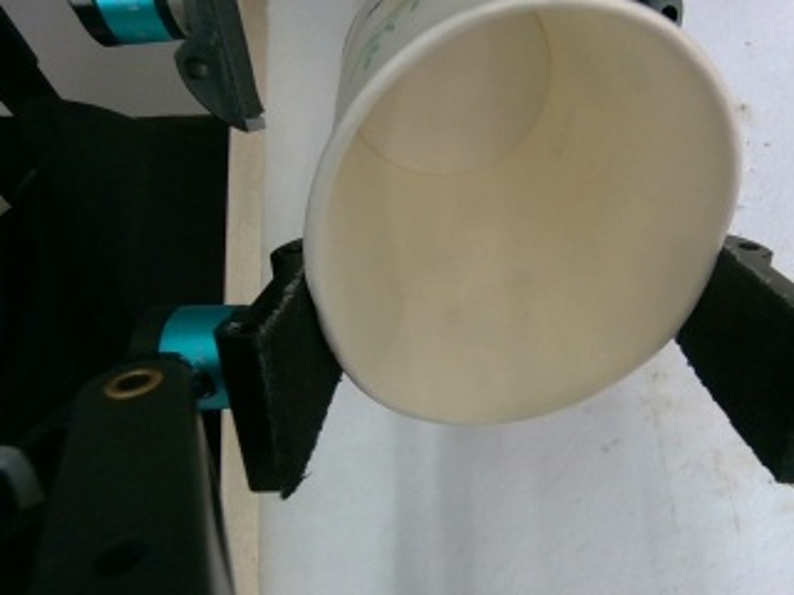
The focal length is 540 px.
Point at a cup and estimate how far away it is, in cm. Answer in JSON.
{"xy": [522, 211], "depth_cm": 13.4}
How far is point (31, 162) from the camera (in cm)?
29.3
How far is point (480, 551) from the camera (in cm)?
18.1
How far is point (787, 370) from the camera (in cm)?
8.0
